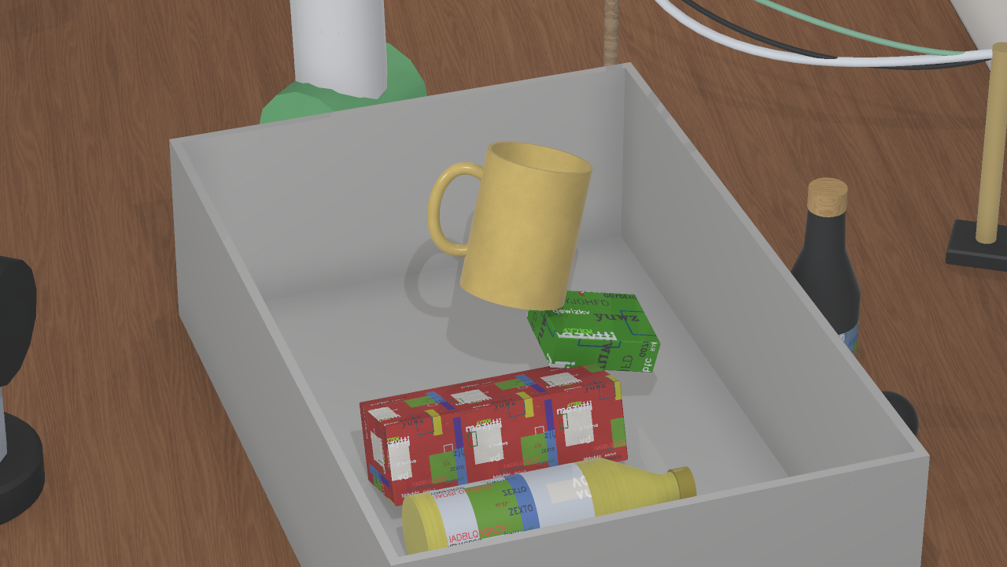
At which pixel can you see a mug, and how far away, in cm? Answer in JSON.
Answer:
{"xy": [518, 224], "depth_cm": 274.8}

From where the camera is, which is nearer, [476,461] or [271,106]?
[476,461]

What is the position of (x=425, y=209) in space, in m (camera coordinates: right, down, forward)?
(-0.066, -0.063, 2.998)

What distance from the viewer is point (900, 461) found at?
2516 mm

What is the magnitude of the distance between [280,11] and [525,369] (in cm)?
65.9

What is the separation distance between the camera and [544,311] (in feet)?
9.207

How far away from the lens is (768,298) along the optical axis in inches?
108.58

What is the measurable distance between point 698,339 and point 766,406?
5.70 inches

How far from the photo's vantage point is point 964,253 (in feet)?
9.972

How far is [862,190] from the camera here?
315.2cm

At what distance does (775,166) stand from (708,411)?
1.298 ft

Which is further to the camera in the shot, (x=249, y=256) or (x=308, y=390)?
(x=249, y=256)

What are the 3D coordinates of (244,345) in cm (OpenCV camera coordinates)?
(-20.0, 4.8, 274.8)

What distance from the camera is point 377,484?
9.026 ft

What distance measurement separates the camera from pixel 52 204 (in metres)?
3.128

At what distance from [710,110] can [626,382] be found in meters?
0.455

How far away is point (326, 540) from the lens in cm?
258.9

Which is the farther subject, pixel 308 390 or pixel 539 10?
pixel 539 10
